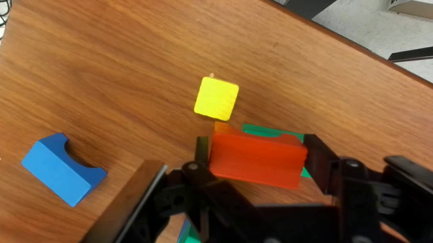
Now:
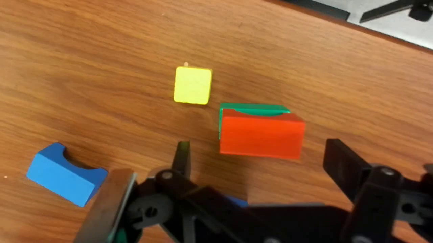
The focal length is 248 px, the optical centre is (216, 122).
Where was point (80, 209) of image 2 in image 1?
[69, 207]
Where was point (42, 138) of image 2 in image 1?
[46, 125]
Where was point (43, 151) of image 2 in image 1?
[44, 139]
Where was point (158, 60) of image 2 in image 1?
[183, 66]
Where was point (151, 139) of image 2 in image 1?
[160, 147]
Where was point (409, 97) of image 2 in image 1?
out of view
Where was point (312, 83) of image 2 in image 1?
[340, 117]
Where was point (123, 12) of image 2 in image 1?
[157, 11]
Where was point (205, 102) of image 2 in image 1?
[227, 118]
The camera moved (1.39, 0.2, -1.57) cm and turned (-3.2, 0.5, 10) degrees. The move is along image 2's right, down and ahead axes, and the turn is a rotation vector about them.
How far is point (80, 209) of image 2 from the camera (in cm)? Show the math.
In image 1: (69, 207)
Lens distortion: small
Corrected for the turn = (69, 207) rotated by (3.2, -0.5, -10) degrees = (85, 216)
Shift in y = 216 − 209 = 7 px, too small to triangulate
Estimated depth ≈ 26.8 cm
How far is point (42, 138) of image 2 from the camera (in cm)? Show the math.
In image 1: (46, 125)
Lens distortion: small
Corrected for the turn = (46, 125) rotated by (3.2, -0.5, -10) degrees = (45, 141)
Shift in x = 45 − 42 = 3 px, too small to triangulate
Estimated depth ≈ 25.2 cm
